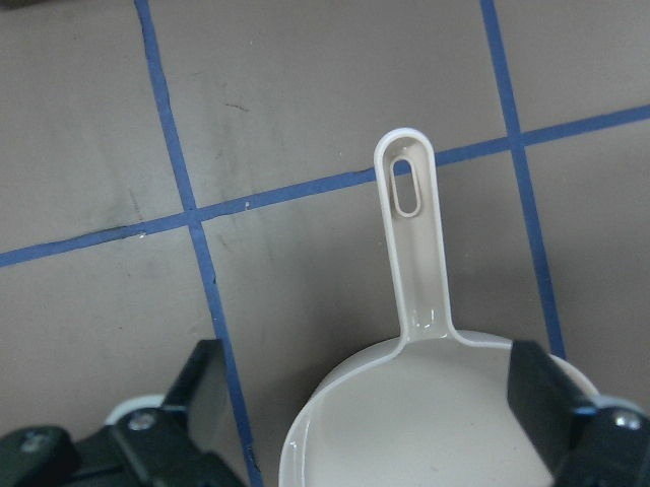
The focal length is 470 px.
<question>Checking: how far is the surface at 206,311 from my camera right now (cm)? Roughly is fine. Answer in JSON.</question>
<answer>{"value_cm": 34}</answer>
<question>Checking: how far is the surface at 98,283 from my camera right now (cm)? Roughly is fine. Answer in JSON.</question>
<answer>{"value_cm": 34}</answer>
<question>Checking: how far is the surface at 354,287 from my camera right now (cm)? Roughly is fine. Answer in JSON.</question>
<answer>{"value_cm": 34}</answer>
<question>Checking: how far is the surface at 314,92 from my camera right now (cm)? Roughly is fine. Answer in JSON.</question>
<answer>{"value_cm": 33}</answer>
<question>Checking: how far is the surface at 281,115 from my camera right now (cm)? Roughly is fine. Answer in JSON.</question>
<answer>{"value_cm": 34}</answer>
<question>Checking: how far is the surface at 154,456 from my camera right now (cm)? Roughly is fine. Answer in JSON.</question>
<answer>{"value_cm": 9}</answer>
